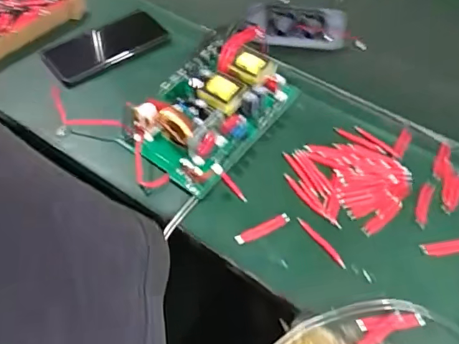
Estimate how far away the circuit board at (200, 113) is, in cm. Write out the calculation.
Edges: (134, 155), (260, 30)
Actual span across the view ≈ 21.5 cm
Apparent span = √((260 − 134)² + (155 − 30)²) = 177 px
Focal length ≈ 430 px
Distance = focal length × actual span / apparent span = 430 × 21.5 / 177 = 52.2 cm
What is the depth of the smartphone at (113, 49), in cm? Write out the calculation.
Edges: (51, 71), (158, 22)
Actual span across the view ≈ 16.5 cm
Apparent span = √((158 − 51)² + (71 − 22)²) = 118 px
Distance = focal length × actual span / apparent span = 430 × 16.5 / 118 = 60.1 cm
